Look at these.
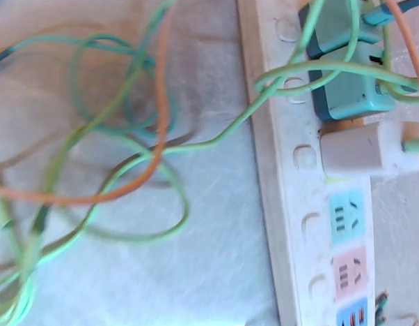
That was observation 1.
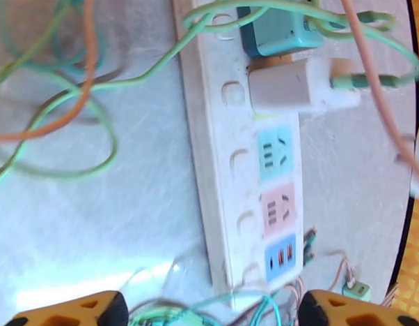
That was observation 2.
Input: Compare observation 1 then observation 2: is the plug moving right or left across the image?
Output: left
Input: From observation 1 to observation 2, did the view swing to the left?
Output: no
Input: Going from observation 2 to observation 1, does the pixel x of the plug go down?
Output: no
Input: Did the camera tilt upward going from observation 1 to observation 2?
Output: no
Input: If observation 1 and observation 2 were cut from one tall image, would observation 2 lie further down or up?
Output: down
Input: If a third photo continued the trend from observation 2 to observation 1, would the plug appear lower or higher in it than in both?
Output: lower
